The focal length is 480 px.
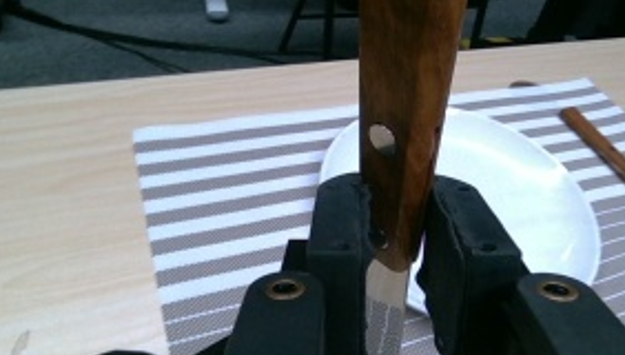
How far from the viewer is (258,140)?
0.379 m

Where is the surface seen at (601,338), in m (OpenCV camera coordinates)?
(0.037, 0.020, 0.057)

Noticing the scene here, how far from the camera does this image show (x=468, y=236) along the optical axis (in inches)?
3.09

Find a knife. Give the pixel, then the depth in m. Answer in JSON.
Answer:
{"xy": [406, 94], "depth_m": 0.078}

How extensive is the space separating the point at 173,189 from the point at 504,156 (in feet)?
0.839

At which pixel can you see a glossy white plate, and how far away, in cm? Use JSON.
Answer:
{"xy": [515, 180], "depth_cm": 36.8}

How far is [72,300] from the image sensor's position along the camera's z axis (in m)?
0.276

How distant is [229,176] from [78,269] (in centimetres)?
11.2

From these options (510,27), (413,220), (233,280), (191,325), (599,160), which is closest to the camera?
(413,220)

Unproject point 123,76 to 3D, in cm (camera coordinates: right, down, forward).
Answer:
(-54.1, -28.9, 144.5)

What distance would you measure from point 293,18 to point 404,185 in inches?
54.69

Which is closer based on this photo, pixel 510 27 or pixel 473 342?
pixel 473 342

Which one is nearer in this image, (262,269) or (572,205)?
(262,269)

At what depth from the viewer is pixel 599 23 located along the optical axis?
1.427 meters

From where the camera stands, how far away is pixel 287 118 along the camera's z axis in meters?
0.401

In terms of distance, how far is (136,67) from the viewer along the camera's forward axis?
1.478m

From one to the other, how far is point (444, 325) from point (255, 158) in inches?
11.46

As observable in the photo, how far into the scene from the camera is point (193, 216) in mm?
323

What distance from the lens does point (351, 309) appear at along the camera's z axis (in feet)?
0.250
